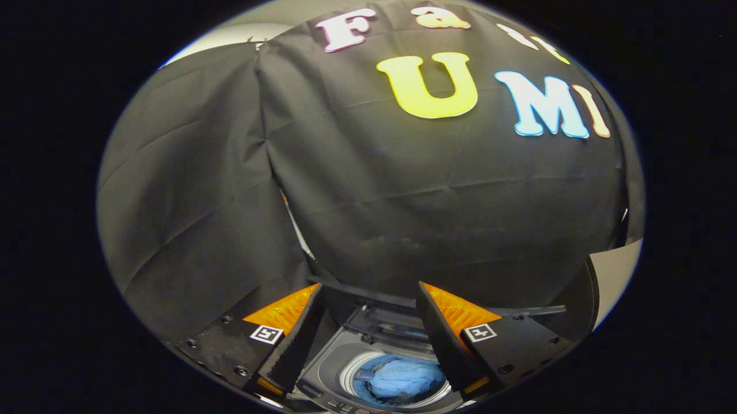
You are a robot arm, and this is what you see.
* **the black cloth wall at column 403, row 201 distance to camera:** 0.671 m.
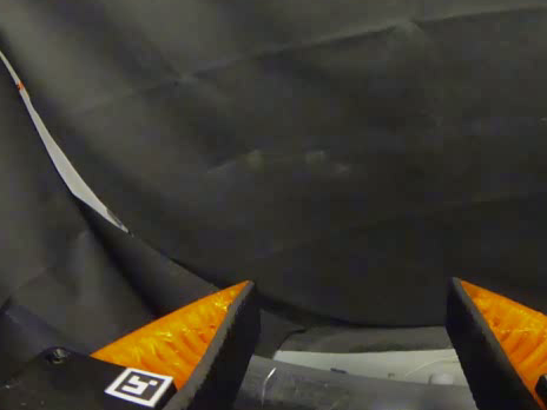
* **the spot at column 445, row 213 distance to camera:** 0.671 m.
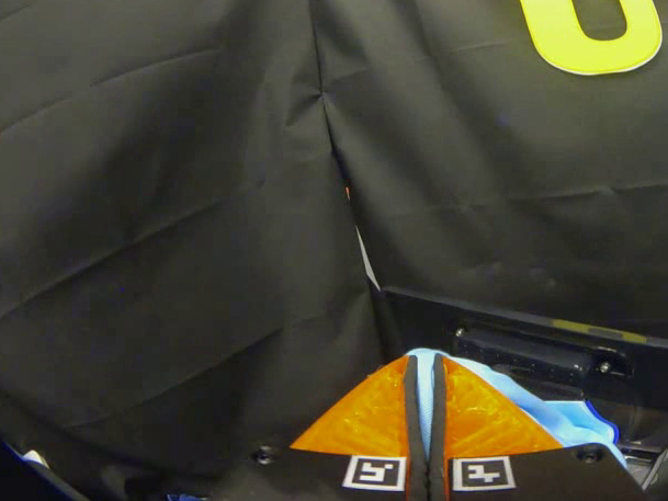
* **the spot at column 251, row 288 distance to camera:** 0.778 m.
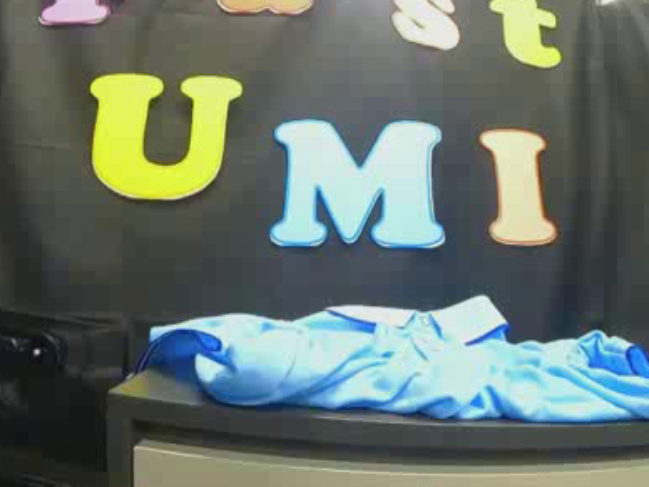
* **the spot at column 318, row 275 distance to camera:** 1.097 m.
